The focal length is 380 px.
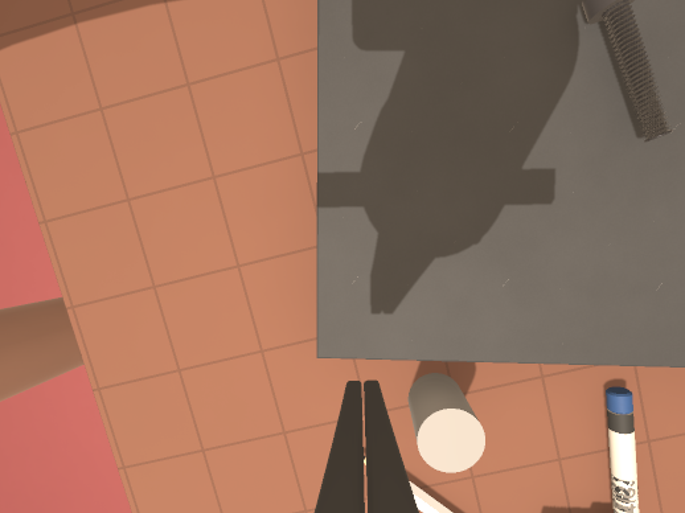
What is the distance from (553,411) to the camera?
0.20m

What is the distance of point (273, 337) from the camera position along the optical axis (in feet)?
0.68

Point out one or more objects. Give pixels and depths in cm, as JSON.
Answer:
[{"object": "bolt", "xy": [628, 44], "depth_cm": 15.0}, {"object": "box", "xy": [548, 165], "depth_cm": 16.7}, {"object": "cylinder", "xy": [444, 423], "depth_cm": 15.9}, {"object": "marker", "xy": [624, 468], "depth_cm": 18.5}]

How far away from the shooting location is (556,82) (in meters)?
0.17

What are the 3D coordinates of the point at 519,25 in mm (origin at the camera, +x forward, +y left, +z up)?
(165, -75, 98)

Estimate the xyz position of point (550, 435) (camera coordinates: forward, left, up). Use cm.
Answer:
(19.8, -11.3, -9.7)

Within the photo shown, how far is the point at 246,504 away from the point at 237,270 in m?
0.13

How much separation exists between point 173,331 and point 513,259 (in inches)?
7.05

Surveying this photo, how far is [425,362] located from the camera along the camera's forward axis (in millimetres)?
201

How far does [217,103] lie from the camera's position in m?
0.20

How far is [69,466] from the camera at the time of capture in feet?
4.12

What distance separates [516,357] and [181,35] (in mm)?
228

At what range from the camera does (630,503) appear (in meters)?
0.18

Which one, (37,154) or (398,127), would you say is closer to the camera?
(398,127)

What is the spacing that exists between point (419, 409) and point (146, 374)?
0.495ft

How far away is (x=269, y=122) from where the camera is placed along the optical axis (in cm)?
20.1
